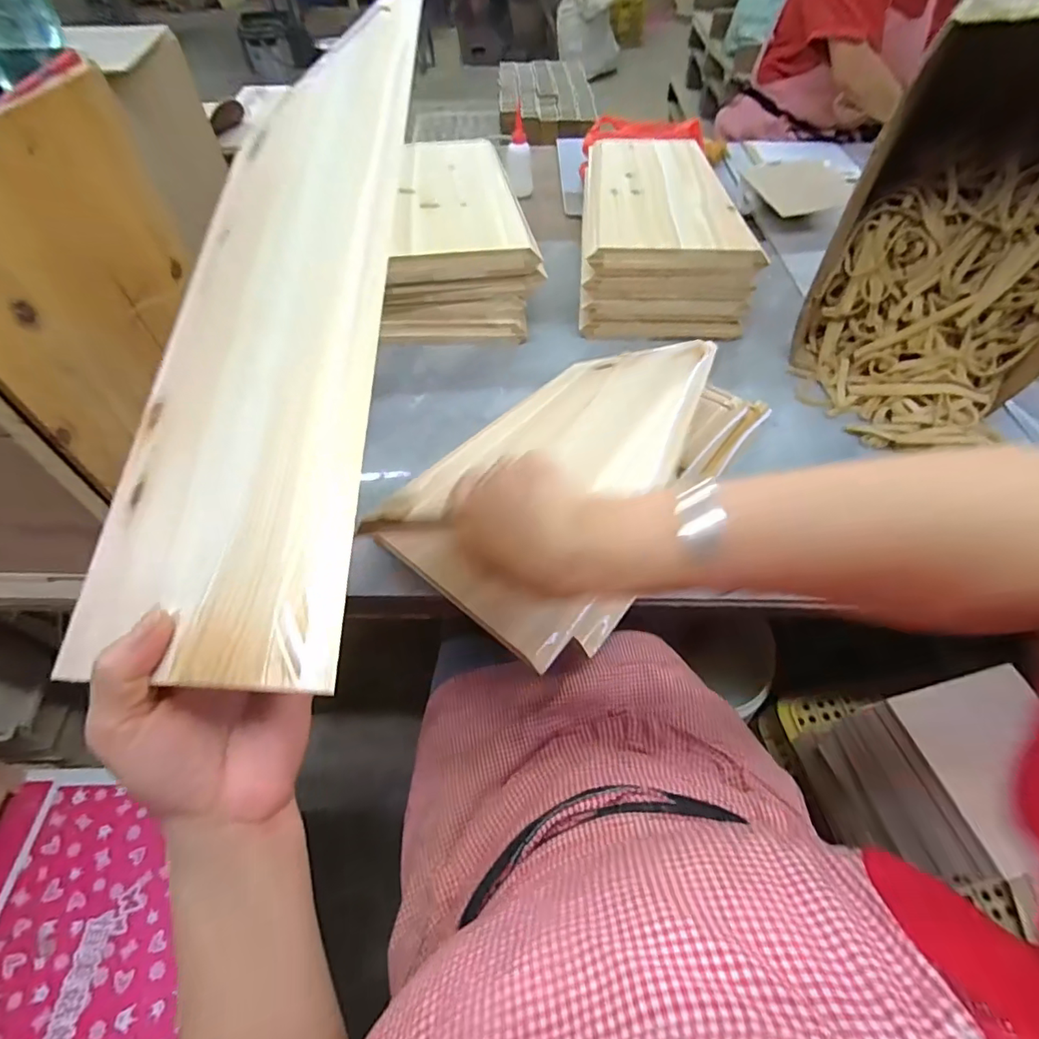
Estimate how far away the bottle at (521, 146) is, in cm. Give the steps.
Edge pixels: (517, 105), (526, 199)
Actual span ~ 19.9 cm
Span in pixels = sqrt((526 - 517)**2 + (199 - 105)**2) = 94 px
Focal length ~ 520 px
Depth = focal length * actual span / span in pixels = 520 * 19.9 / 94 = 110.1 cm
